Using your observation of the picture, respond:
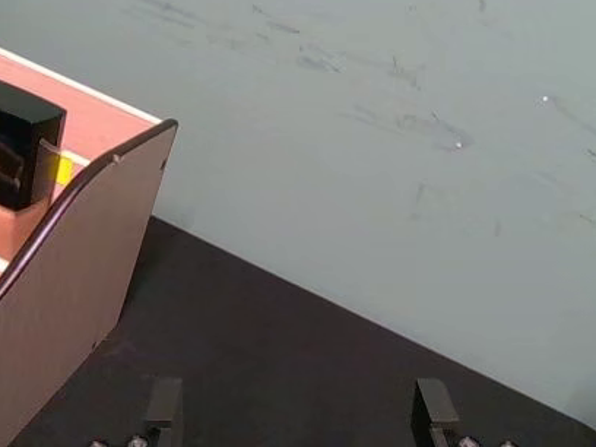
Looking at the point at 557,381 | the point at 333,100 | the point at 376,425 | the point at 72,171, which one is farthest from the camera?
the point at 557,381

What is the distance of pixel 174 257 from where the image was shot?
435 millimetres

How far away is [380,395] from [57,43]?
1.210 feet

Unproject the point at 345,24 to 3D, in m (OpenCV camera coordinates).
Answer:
(0.033, -0.140, 0.403)

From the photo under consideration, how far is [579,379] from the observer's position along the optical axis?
46.2 centimetres

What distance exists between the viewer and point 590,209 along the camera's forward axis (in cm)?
41.3

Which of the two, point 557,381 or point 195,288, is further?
point 557,381

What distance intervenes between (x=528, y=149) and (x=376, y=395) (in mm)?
199

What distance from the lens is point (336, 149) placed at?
438mm

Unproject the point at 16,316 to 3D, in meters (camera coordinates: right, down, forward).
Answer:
(-0.103, 0.034, 0.206)

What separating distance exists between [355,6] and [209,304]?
23.1 centimetres

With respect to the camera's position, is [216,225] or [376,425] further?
[216,225]

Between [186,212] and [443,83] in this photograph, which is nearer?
[443,83]

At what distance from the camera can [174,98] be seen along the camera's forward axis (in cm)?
45.2

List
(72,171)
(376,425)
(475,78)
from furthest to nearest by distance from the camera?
(475,78) → (376,425) → (72,171)

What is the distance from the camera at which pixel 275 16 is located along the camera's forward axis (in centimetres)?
41.1

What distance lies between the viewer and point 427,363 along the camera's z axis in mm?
437

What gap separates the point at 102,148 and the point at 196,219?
0.635ft

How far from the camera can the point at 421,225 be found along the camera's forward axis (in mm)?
445

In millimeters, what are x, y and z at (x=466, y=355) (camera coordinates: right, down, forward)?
(137, 108, 477)

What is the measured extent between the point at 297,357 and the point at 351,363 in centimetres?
4.1

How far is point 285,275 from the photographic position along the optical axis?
1.599ft

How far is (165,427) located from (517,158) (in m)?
0.341
